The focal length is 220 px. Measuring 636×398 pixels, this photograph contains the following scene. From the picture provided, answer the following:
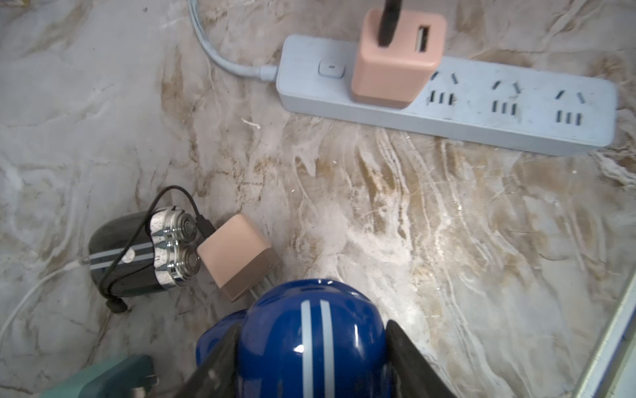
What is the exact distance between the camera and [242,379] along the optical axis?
0.069m

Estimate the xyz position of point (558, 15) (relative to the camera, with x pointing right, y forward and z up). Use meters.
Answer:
(0.209, 0.191, 0.154)

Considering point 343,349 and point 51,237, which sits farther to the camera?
point 51,237

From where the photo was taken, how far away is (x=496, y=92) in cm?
15.7

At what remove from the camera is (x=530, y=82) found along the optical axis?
15.7cm

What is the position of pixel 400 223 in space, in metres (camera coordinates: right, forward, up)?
(0.069, 0.179, -0.012)

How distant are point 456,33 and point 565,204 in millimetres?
159

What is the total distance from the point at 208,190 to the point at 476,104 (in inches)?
8.35

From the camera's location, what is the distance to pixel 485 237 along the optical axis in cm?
17.6

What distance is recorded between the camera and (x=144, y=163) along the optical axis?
190 millimetres

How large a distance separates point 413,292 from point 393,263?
2.6cm

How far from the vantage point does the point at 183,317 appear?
0.177 meters

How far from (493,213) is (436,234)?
0.158ft

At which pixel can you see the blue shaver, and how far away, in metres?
(310,344), 0.070 metres

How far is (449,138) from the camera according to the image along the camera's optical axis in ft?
0.603

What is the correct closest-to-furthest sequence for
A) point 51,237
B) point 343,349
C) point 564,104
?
1. point 343,349
2. point 564,104
3. point 51,237

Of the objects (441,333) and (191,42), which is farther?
(191,42)

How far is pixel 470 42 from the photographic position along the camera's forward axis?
19.2cm
